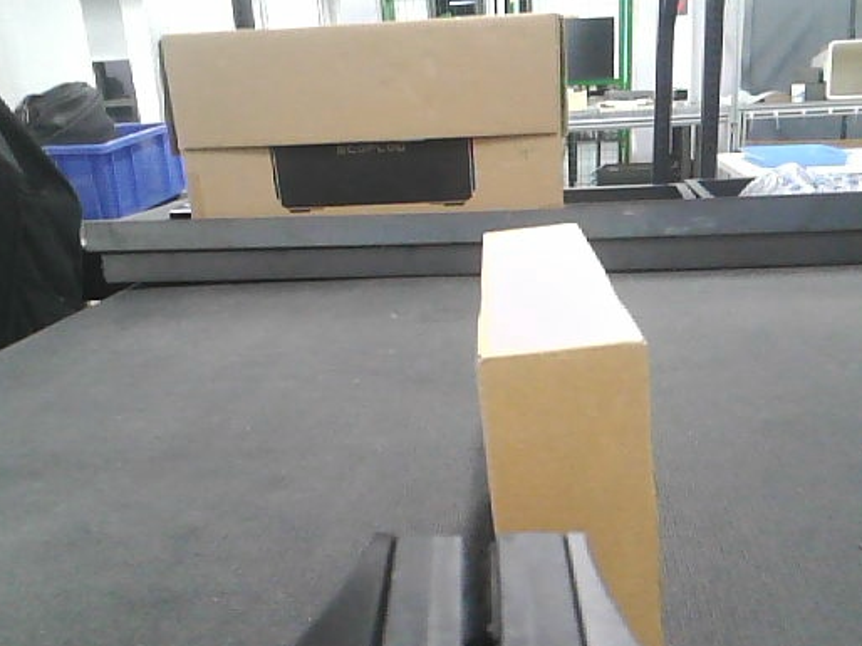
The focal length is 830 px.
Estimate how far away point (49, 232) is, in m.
1.096
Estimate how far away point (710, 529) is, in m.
0.445
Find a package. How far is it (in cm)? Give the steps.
Pixel: (566, 408)
Endpoints: (487, 452), (651, 442)
Size in the image = sqrt((651 - 487)^2 + (452 - 442)^2) = 164 px
Physical size ≈ 4.9 cm
Depth = focal length * physical size / size in the image = 830 * 4.9 / 164 = 24.8 cm
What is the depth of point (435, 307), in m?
0.867
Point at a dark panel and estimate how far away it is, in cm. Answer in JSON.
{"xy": [373, 175], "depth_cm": 100.5}
